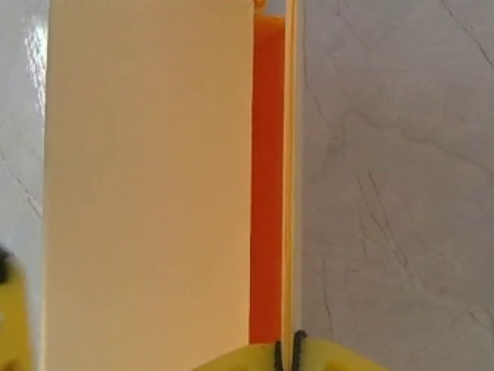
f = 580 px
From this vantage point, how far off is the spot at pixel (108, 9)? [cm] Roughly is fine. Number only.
12
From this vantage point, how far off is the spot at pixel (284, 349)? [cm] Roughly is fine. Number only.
8
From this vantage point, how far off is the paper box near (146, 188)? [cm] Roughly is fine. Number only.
12
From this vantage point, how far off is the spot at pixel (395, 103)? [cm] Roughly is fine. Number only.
18
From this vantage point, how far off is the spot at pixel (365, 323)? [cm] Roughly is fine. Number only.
18
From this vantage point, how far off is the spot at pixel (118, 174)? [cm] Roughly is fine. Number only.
12
